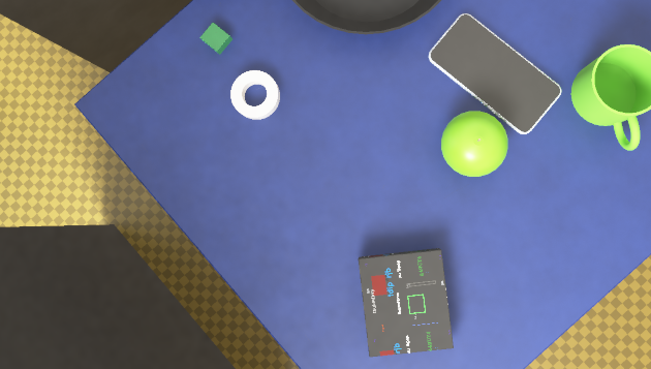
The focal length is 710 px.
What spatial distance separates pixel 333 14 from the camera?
2.949ft

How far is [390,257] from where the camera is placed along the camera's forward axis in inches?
33.22

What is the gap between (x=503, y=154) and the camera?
828mm

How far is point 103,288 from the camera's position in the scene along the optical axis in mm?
1288

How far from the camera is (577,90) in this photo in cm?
85.2

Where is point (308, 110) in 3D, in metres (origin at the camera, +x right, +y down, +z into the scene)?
(-0.022, -0.095, 0.904)

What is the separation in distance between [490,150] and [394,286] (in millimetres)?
196

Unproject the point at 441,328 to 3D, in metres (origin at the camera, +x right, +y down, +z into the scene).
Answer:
(0.137, 0.168, 0.835)

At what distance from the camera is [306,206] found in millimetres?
899

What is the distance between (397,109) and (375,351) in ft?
0.982

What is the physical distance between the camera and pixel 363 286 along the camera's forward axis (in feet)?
2.771

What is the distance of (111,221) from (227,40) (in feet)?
2.710

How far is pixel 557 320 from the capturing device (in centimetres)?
86.8

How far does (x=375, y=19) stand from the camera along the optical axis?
2.950 feet

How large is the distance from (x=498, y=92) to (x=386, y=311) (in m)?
0.304

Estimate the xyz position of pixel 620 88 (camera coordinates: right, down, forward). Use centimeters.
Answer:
(36.8, -12.0, 87.1)
